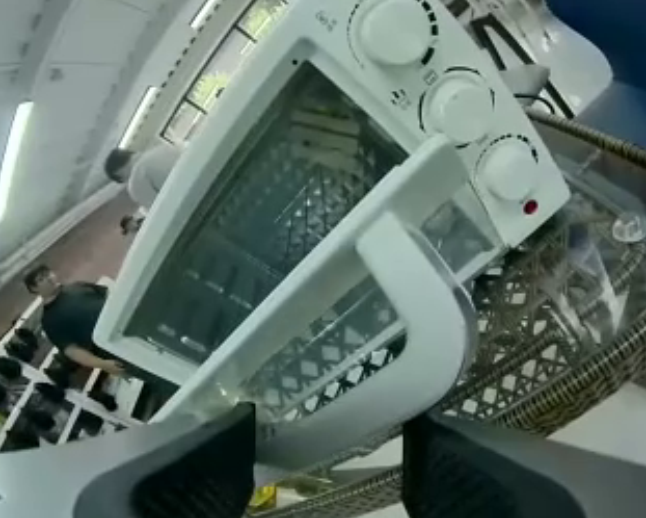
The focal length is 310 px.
Give the depth of the oven at <364, 65> relative to the camera.
[A] 16 centimetres
[B] 36 centimetres
[A] 16 centimetres
Tell me the distance from the camera to the spot at pixel <605, 173>.
[A] 204 centimetres
[B] 98 centimetres
[C] 47 centimetres
[D] 23 centimetres
[D] 23 centimetres
Of the spot at pixel <142, 102> and the spot at pixel <559, 329>, which sits deeper in the scene?
[A] the spot at pixel <142, 102>
[B] the spot at pixel <559, 329>
[A] the spot at pixel <142, 102>
Need depth of the spot at pixel <262, 105> from the camera.
[A] 18 centimetres
[B] 11 centimetres
[C] 52 centimetres
[D] 31 centimetres
[A] 18 centimetres
Tell me which of the spot at pixel <526, 119> and the spot at pixel <576, 163> is more distant from the lens.
[A] the spot at pixel <576, 163>
[B] the spot at pixel <526, 119>
[A] the spot at pixel <576, 163>
What's the length of the vector from the spot at pixel <244, 298> to the oven at <364, 65>?
[A] 38 centimetres
[B] 19 centimetres
[A] 38 centimetres
I want to know how far the spot at pixel <244, 298> is from the camera.
[A] 29 centimetres
[B] 18 centimetres
[C] 76 centimetres
[D] 47 centimetres
[D] 47 centimetres
The spot at pixel <605, 173> is how far from the spot at pixel <576, 163>?
[A] 4 centimetres
[B] 2 centimetres
[A] 4 centimetres
